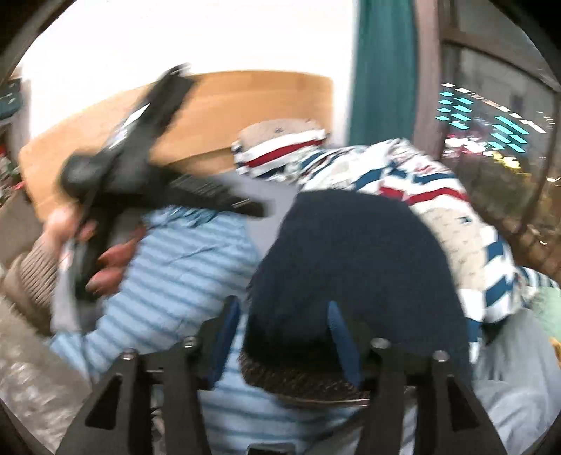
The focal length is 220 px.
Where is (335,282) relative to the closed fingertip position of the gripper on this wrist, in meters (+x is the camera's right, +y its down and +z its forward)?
(0.039, -0.008, 0.024)

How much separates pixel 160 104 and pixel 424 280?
236 mm

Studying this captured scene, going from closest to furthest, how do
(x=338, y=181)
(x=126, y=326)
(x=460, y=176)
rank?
1. (x=126, y=326)
2. (x=338, y=181)
3. (x=460, y=176)

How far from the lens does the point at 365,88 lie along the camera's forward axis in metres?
0.79

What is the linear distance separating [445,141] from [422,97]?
41.2 cm

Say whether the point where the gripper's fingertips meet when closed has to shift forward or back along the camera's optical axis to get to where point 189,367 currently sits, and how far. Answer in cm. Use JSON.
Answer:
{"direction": "back", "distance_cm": 6.9}

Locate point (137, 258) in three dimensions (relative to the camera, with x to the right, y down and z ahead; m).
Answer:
(-0.425, 0.044, 0.534)

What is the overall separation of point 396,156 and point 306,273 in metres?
0.58

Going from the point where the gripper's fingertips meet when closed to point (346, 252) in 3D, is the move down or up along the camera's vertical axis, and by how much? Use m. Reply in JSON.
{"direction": "up", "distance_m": 0.029}

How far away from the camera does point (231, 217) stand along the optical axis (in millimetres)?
673

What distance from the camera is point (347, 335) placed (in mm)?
83

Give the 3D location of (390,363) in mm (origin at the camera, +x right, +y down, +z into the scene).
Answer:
(37, 40, 57)

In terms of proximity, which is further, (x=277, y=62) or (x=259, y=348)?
(x=277, y=62)

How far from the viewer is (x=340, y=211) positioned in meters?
0.21

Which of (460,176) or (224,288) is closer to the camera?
(224,288)

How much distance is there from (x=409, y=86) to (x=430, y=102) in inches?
4.80

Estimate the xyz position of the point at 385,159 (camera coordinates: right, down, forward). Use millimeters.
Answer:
(310, -251, 554)

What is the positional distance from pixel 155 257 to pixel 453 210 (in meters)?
0.76

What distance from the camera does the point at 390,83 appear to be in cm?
66.0

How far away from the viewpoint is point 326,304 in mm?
144

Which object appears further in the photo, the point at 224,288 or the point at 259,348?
the point at 224,288

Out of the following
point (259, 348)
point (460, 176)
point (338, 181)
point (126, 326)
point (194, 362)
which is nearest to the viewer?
point (194, 362)

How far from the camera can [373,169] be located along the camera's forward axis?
1.813 ft

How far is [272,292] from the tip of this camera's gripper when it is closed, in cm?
3.5

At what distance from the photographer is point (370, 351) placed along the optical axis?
0.07m

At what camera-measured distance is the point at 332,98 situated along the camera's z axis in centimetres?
96.4

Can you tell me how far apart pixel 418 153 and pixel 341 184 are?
299 mm
